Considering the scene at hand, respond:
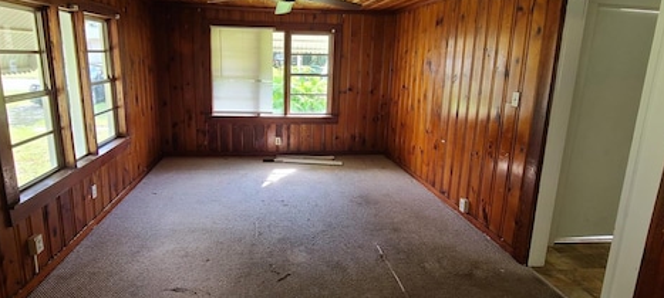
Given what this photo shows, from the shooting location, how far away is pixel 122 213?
329 cm

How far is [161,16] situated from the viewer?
4.57 metres

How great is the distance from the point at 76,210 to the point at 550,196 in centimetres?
345

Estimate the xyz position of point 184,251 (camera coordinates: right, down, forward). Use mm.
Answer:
(-1106, 761, 2721)

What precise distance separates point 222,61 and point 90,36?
197 centimetres

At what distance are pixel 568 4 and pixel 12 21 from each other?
344cm

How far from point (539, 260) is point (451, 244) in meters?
0.60

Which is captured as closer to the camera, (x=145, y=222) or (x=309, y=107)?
(x=145, y=222)

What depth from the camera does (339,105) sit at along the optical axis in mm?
5358

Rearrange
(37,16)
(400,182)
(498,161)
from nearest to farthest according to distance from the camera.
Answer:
1. (37,16)
2. (498,161)
3. (400,182)

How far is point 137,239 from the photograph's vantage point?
9.42 feet

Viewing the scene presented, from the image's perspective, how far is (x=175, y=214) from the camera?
3.31m

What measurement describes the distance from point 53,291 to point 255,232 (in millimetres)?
1380

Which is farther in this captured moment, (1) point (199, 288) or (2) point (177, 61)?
(2) point (177, 61)

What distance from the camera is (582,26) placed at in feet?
7.77

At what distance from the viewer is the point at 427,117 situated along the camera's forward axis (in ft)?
14.1

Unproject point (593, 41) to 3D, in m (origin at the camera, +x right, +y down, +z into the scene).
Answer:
(1.79, -0.75, 2.61)

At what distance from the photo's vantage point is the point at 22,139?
219cm

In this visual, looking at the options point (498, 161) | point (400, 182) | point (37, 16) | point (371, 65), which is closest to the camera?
point (37, 16)

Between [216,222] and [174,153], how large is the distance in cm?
235

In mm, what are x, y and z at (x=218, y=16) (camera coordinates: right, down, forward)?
(-1519, -1768, 4708)

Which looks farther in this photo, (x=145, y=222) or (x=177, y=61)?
(x=177, y=61)

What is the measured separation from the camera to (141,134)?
418 centimetres
